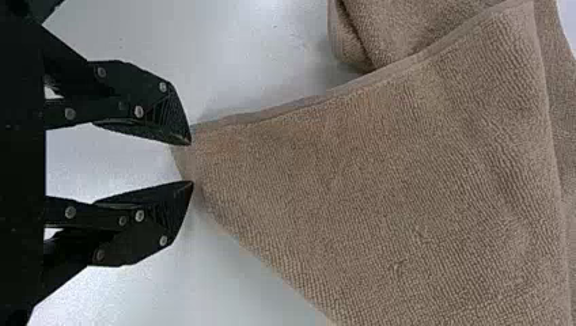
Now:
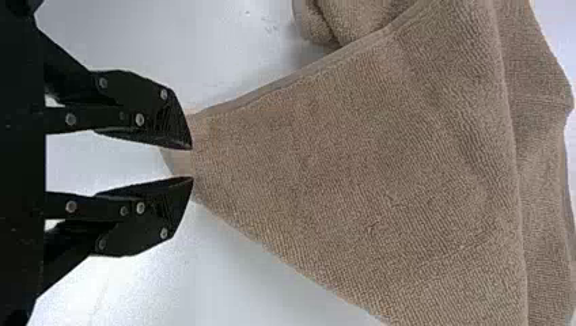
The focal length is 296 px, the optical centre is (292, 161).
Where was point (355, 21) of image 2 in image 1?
[391, 43]
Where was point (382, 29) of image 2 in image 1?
[417, 54]
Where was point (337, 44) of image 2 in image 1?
[371, 65]
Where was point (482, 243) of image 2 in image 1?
[523, 295]
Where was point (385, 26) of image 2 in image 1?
[419, 51]
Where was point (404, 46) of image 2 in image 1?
[440, 73]
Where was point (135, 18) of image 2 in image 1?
[158, 22]
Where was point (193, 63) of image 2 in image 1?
[215, 73]
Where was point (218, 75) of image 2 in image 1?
[240, 88]
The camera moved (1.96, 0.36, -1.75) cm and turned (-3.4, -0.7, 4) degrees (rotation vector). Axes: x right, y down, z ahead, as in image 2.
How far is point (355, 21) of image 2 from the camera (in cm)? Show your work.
In image 1: (391, 43)
Lens distortion: small
Without the rotation = (391, 43) rotated by (3.4, 0.7, -4) degrees = (388, 15)
Shift in x = 388 − 355 = 33 px
Pixels from centre = 388 − 292 = 96 px
Depth = (focal length × move right − pixels from centre × move ahead) ÷ shift = (296 × 1.96 − 96 × (-1.75)) ÷ 33 = (580.16 − (-168)) ÷ 33 = 748.16 ÷ 33 = 22.7 cm
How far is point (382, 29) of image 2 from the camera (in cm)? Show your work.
In image 1: (417, 54)
Lens distortion: small
Without the rotation = (417, 54) rotated by (3.4, 0.7, -4) degrees = (416, 24)
Shift in x = 416 − 382 = 34 px
Pixels from centre = 416 − 292 = 124 px
Depth = (focal length × move right − pixels from centre × move ahead) ÷ shift = (296 × 1.96 − 124 × (-1.75)) ÷ 34 = (580.16 − (-217)) ÷ 34 = 797.16 ÷ 34 = 23.4 cm
